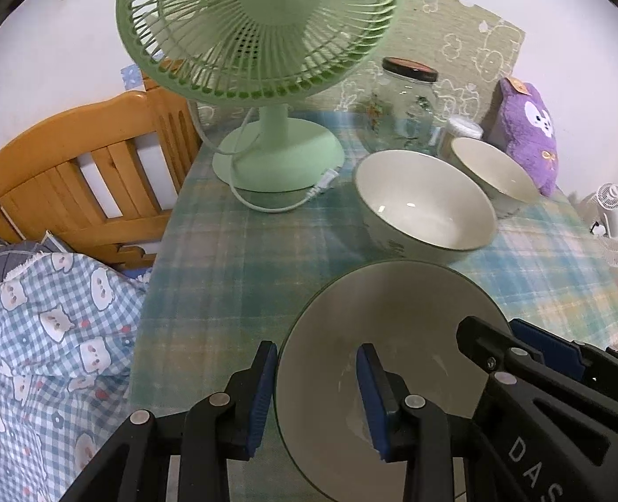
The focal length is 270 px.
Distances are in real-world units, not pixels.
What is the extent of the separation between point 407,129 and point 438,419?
1.076ft

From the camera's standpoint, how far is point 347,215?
0.279m

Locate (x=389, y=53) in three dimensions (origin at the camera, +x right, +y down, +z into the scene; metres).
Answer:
(0.124, -0.320, 0.336)

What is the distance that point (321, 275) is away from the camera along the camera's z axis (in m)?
0.230

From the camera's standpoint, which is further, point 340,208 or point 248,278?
point 340,208

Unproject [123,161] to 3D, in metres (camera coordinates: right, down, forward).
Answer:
(-0.350, -0.179, 0.407)

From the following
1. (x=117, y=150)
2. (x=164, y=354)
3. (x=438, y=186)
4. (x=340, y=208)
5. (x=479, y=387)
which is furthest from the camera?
(x=117, y=150)

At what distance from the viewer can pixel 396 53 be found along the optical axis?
33.4 centimetres

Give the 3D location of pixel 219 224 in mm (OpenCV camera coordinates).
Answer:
(-91, -28, 265)

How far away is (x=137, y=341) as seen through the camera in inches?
7.18

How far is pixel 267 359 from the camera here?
0.101 m

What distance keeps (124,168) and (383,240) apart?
49.3 centimetres

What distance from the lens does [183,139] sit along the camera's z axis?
0.390 m

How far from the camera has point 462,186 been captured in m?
0.223

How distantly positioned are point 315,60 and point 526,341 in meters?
0.227

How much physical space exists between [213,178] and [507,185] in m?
0.380

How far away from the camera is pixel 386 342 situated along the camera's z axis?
137 mm

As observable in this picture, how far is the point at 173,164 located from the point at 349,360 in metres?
0.452

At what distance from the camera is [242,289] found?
0.717 feet

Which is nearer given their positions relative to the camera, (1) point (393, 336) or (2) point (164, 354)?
(1) point (393, 336)

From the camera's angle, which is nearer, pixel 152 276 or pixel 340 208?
pixel 152 276

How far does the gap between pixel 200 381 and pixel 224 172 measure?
23.5 centimetres

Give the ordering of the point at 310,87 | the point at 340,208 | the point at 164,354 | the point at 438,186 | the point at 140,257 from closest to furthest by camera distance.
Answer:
the point at 164,354
the point at 310,87
the point at 438,186
the point at 340,208
the point at 140,257
